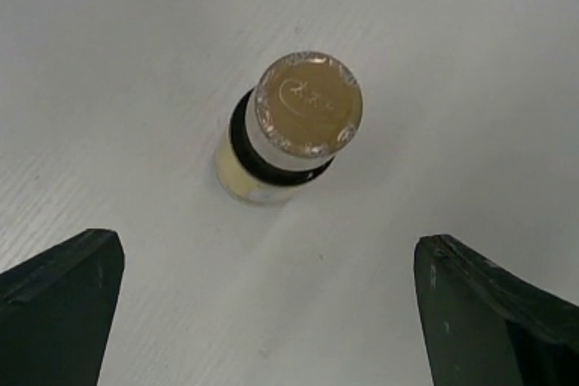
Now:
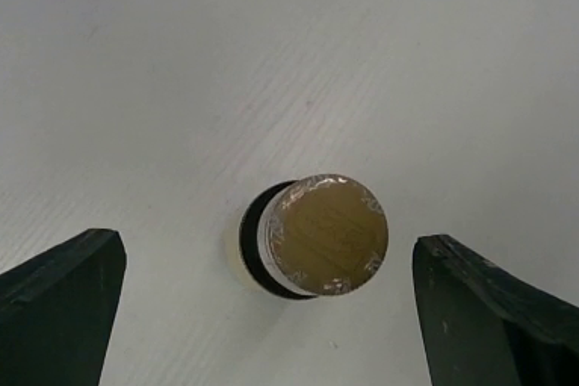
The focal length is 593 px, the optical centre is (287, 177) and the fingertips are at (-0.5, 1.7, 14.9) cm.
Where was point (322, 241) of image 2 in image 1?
[303, 110]
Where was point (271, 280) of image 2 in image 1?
[259, 163]
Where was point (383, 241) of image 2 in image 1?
[357, 113]
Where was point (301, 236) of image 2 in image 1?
[284, 106]
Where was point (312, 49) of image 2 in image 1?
out of view
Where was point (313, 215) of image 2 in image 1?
[295, 87]
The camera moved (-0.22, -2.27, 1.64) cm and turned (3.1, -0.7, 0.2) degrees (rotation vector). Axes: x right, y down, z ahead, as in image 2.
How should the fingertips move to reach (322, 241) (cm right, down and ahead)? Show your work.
Same point in image 1: (303, 110)
Lens distortion: small
Corrected for the turn = (303, 110) rotated by (-3.1, 0.7, -0.2) degrees = (310, 142)
Disparity in y = 142 - 241 = -99 px
Pixels from centre = 142 - 177 = -35 px
Depth = (focal length * move down - pixels from centre * move ahead) / disparity = (593 * (-2.27) - (-35) * 1.64) / (-99) = (-1346.11 - (-57.4)) / (-99) = -1288.71 / (-99) = 13.0 cm
Right of the camera = (x - centre x) * depth / focal length = (322 - 287) * 13.0 / 593 = 0.8 cm
Down from the camera = (y - centre y) * depth / focal length = (241 - 177) * 13.0 / 593 = 1.4 cm
From the fingertips = (right, down, depth) - fingertips = (0.8, 1.4, 13.0) - (-0.5, 1.7, 14.9) = (1.3, -0.3, -1.9) cm
Between the fingers? maybe
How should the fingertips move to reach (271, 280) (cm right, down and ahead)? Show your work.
Same point in image 1: (259, 163)
Lens distortion: small
Corrected for the turn = (259, 163) rotated by (-3.1, 0.7, -0.2) degrees = (266, 195)
Disparity in y = 195 - 280 = -85 px
Pixels from centre = 195 - 177 = 18 px
Depth = (focal length * move down - pixels from centre * move ahead) / disparity = (593 * (-2.27) - 18 * 1.64) / (-85) = (-1346.11 - 29.52) / (-85) = -1375.63 / (-85) = 16.2 cm
Right of the camera = (x - centre x) * depth / focal length = (271 - 287) * 16.2 / 593 = -0.4 cm
Down from the camera = (y - centre y) * depth / focal length = (280 - 177) * 16.2 / 593 = 2.8 cm
From the fingertips = (right, down, depth) - fingertips = (-0.4, 2.8, 16.2) - (-0.5, 1.7, 14.9) = (0.1, 1.1, 1.3) cm
Between the fingers? maybe
